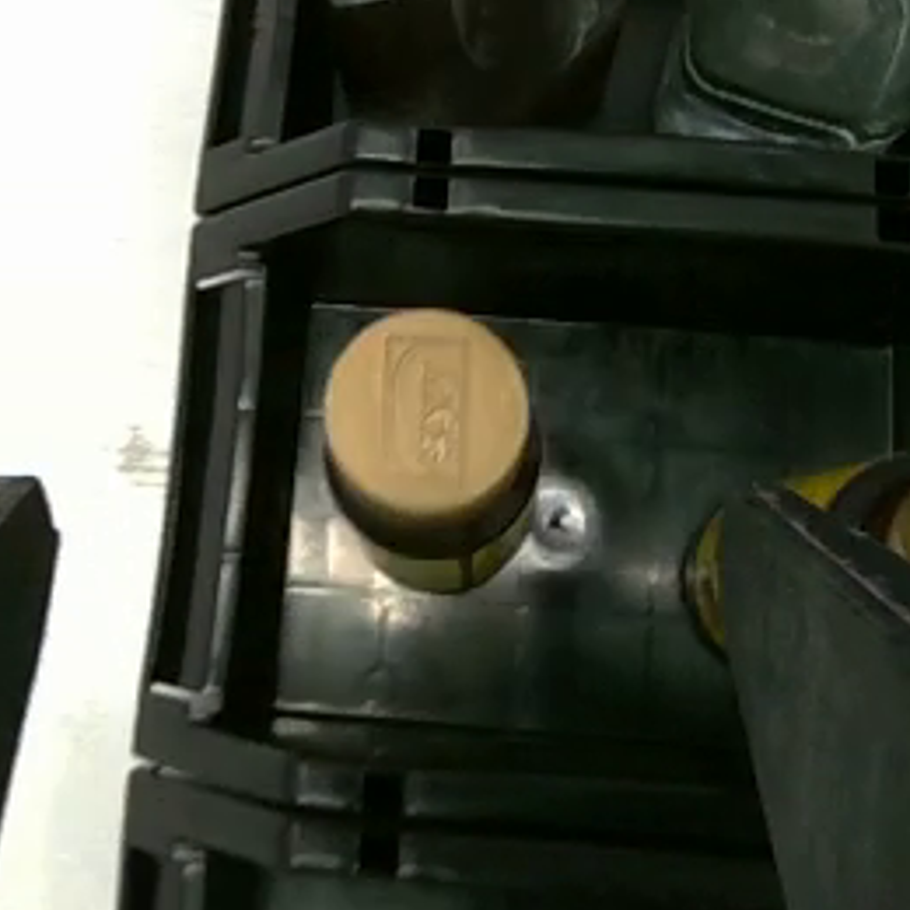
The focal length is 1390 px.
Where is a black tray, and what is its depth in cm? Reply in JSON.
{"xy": [712, 341], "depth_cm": 33.3}
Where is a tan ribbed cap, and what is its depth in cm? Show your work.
Position in the image: (425, 393)
Edges: (427, 313), (427, 530)
Apparent size = 530 - 313 = 217 px
Actual size ≈ 2.9 cm
Distance from the camera = focal length * actual size / apparent size = 1390 * 2.9 / 217 = 18.6 cm
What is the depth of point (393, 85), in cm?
29.2
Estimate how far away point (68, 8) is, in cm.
36.4
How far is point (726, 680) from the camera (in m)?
0.317
